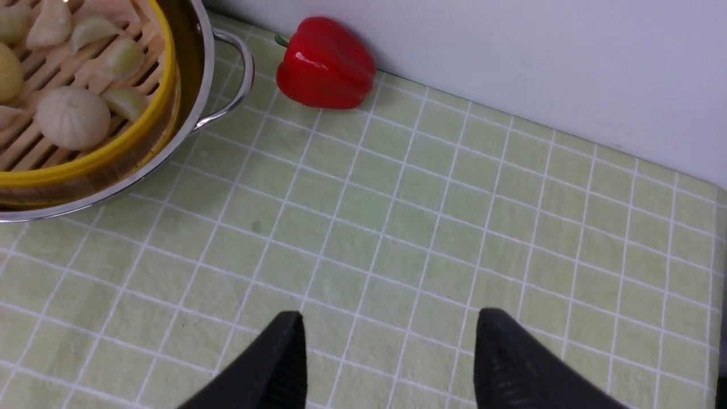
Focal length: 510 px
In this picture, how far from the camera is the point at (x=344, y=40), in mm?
481
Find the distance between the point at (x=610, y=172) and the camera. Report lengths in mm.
552
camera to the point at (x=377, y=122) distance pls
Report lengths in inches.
21
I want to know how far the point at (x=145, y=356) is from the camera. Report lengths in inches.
16
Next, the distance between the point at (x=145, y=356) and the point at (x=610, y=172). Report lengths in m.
0.48
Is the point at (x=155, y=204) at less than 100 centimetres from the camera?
Yes.
